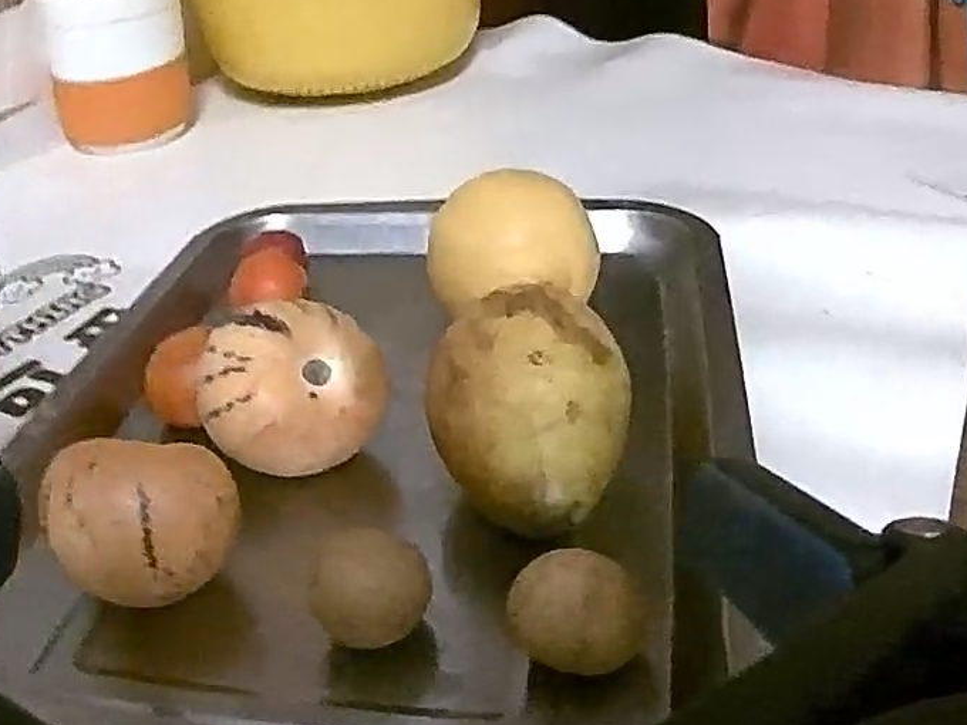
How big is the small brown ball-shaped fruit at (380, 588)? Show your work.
Physical span ≈ 2.6 cm
Endpoints: (310, 588), (431, 588)
Apparent span = 431 - 310 = 121 px
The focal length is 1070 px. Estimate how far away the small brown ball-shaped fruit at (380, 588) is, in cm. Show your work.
Depth = focal length * physical span / apparent span = 1070 * 2.6 / 121 = 23.0 cm
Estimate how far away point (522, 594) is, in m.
0.208
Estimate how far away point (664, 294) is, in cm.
36.1
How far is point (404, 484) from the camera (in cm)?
28.3
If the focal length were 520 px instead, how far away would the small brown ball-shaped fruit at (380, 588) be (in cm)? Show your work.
Depth = focal length * physical span / apparent span = 520 * 2.6 / 121 = 11.2 cm
